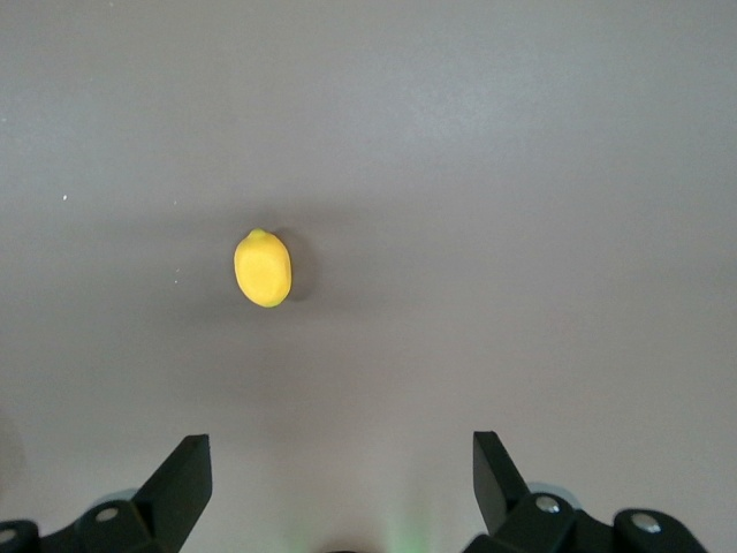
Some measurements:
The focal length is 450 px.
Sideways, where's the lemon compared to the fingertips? 10.8 cm to the left, roughly.
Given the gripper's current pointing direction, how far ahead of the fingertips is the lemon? I'd say 34.0 cm.
